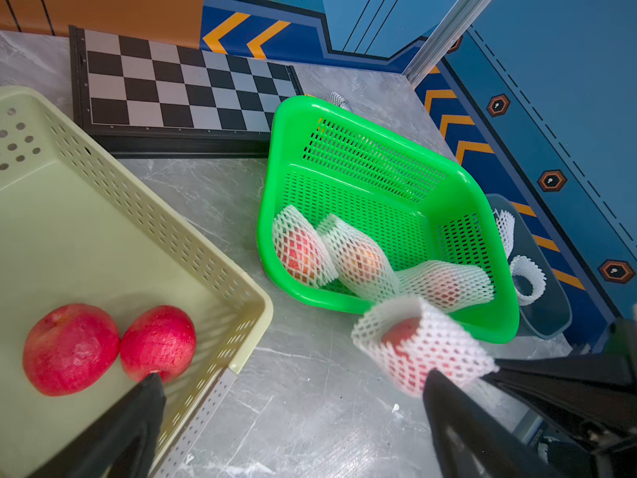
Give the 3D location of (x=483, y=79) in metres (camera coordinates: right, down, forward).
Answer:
(0.390, -0.357, 0.668)

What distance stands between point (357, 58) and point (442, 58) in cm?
24.7

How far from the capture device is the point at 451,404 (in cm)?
8.8

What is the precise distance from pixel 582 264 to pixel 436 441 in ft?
2.370

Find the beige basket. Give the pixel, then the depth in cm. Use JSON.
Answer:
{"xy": [178, 239], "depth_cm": 25.3}

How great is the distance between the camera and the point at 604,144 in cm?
54.7

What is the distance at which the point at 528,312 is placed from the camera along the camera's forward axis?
0.560 m

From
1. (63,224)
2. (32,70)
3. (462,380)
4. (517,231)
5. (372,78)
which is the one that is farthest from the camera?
(372,78)

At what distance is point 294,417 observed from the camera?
29.3 cm

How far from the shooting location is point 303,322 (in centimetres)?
33.9

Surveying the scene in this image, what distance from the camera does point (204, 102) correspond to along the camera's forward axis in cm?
34.8

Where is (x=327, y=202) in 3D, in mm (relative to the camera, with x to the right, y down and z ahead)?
(12, -55, 426)

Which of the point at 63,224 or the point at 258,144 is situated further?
the point at 258,144

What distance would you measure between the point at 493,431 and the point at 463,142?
792 millimetres

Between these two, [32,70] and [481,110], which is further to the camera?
[481,110]

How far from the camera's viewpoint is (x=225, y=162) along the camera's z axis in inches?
14.67

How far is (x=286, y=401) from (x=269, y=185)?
0.221 meters

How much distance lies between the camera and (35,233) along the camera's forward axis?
237 mm
